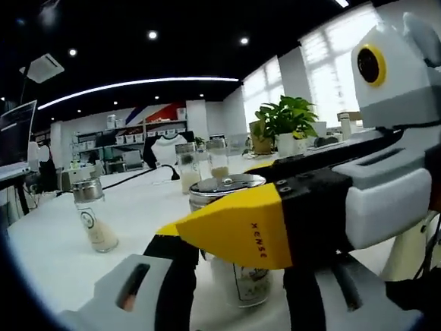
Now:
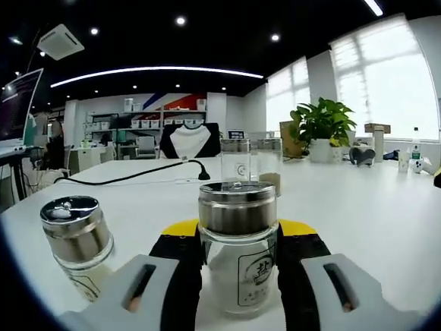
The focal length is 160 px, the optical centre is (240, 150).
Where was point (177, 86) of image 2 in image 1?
[157, 97]
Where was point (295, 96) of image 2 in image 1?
[270, 95]
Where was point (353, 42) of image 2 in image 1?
[321, 35]
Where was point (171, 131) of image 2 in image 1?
[151, 143]
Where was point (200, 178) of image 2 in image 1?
[172, 178]
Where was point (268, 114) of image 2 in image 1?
[246, 115]
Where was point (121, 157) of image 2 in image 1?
[109, 173]
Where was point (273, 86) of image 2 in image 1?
[249, 88]
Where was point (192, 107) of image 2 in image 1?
[173, 117]
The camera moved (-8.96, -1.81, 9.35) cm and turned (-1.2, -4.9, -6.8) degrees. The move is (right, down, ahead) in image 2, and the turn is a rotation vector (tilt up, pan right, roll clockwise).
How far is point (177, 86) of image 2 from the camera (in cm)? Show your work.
Match in image 1: (157, 97)
Lens distortion: too large to triangulate
Depth by eye ≈ 467.7 cm
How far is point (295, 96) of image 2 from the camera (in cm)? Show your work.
Match in image 1: (270, 95)
Lens distortion: too large to triangulate
Depth by eye ≈ 318.3 cm
